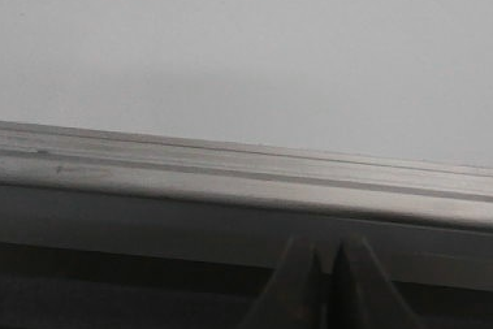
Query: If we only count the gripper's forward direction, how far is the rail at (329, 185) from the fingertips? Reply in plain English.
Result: Projected onto the approach axis, the distance from the fingertips to the rail at (329, 185) comes to 0.082 metres.
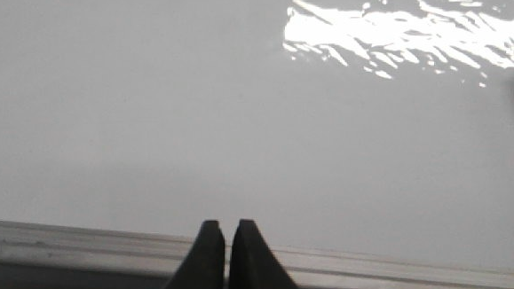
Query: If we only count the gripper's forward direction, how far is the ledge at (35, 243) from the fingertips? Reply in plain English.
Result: Projected onto the approach axis, the distance from the fingertips to the ledge at (35, 243) comes to 0.089 metres.
